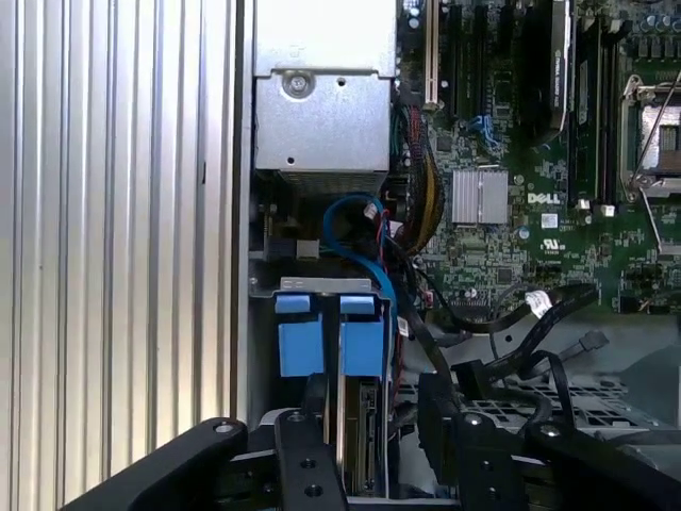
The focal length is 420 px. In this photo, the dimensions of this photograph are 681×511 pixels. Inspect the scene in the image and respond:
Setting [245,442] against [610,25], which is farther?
[610,25]

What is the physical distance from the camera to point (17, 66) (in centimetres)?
35.7

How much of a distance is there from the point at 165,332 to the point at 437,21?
1.117 feet

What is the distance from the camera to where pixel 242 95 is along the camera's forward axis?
0.191 meters

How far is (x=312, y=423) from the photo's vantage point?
0.348 feet

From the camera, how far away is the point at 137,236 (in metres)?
0.362

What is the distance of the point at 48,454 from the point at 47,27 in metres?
0.369

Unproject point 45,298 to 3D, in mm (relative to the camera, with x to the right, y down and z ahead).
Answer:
(-257, 33, 361)

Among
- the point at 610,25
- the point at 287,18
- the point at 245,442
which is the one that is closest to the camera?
the point at 245,442

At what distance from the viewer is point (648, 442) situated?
0.743ft

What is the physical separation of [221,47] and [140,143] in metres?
0.108

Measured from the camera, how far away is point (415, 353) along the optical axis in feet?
1.154

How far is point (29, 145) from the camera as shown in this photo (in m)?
0.358

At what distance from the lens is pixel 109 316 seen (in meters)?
0.363

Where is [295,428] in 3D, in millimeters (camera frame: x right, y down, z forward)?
(-11, 41, 103)

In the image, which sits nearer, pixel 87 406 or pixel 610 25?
pixel 610 25

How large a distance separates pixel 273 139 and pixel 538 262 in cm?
24.5

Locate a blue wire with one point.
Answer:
(329, 224)
